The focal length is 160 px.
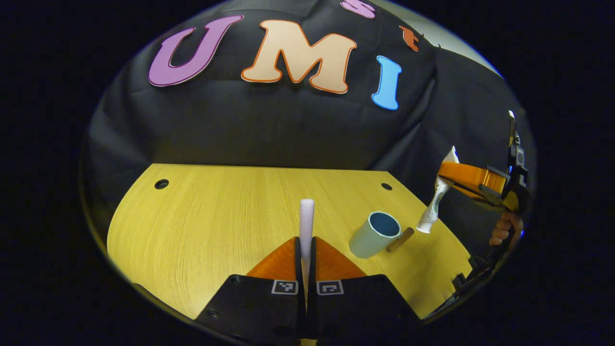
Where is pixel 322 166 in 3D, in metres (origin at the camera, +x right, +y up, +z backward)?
(0.051, 0.051, -0.584)

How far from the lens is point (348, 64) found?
345 millimetres

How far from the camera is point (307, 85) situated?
365 mm

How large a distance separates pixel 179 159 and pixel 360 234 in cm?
57.7

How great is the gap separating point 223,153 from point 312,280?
1.546 ft

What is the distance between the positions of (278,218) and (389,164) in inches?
25.12

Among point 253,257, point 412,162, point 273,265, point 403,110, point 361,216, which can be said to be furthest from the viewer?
point 412,162

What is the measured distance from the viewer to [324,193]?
460mm

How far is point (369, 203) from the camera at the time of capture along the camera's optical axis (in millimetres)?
459

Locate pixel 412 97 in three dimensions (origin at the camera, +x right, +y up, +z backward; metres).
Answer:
(0.457, 0.398, -0.471)

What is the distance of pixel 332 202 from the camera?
0.431 metres

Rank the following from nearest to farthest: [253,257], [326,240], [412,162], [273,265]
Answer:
[273,265] < [253,257] < [326,240] < [412,162]

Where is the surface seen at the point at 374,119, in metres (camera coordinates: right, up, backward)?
(0.238, 0.240, -0.490)

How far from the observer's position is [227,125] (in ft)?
1.223

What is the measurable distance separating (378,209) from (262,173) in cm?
39.4

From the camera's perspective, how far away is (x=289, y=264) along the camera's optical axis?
9.3cm

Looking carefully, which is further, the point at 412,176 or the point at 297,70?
the point at 412,176

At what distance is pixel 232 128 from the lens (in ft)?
1.264

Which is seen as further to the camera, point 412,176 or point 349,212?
point 412,176

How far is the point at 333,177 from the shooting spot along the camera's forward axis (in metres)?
0.569

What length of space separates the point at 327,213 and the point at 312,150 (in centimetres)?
25.6

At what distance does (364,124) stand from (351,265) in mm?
521

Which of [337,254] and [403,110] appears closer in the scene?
[337,254]
